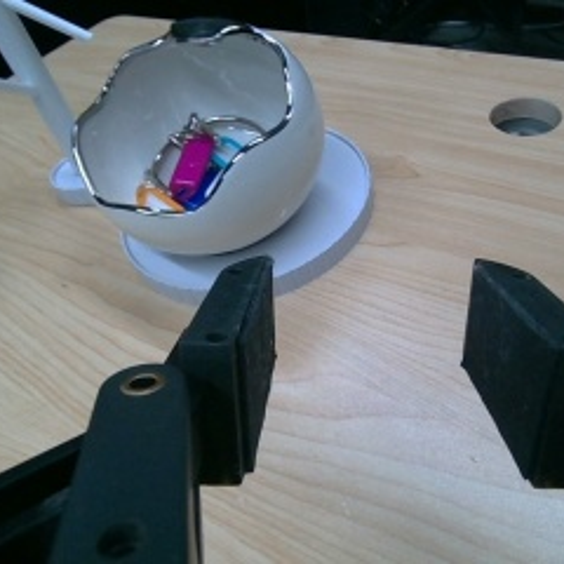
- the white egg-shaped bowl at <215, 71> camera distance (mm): 312
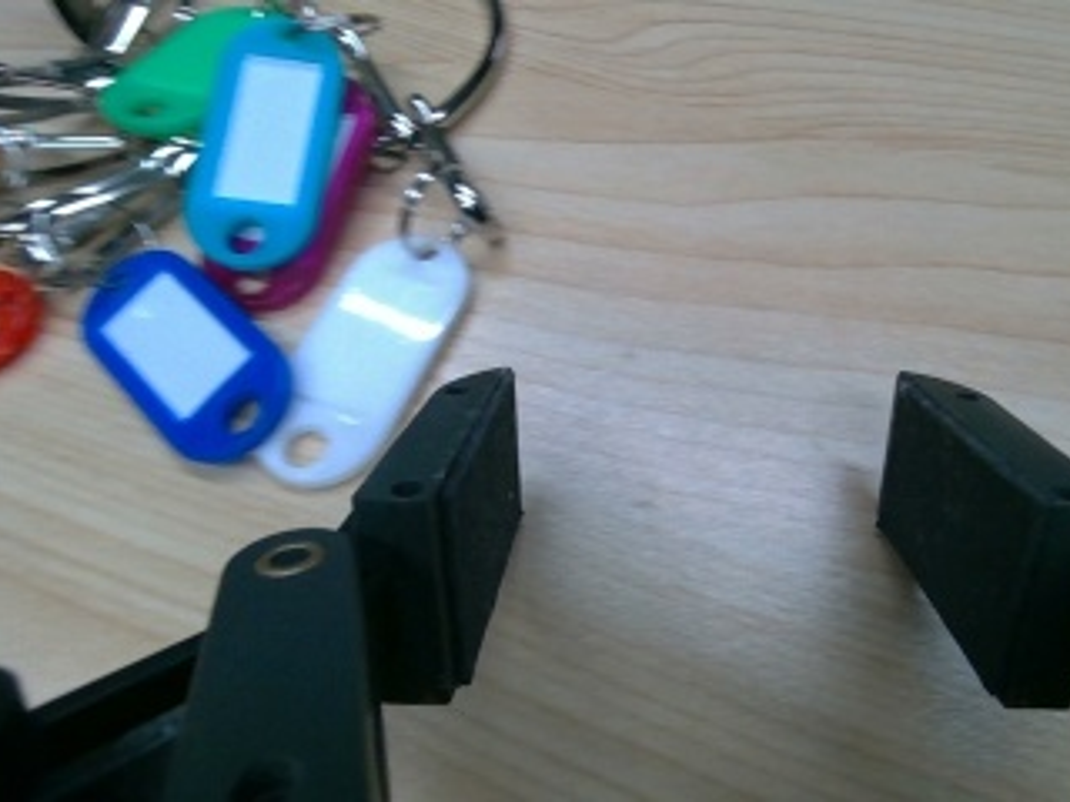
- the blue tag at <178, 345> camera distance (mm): 117
